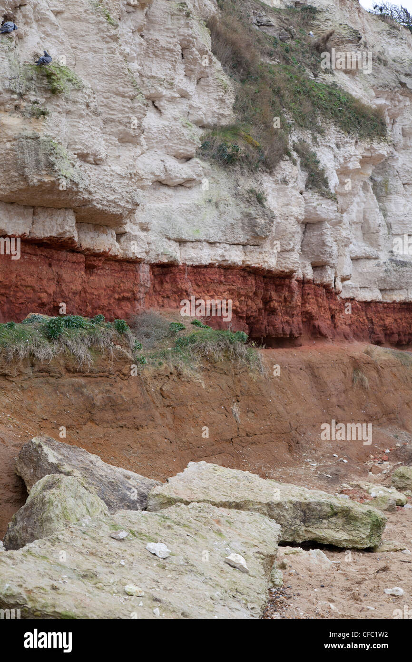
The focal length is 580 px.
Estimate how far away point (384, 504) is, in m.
8.375
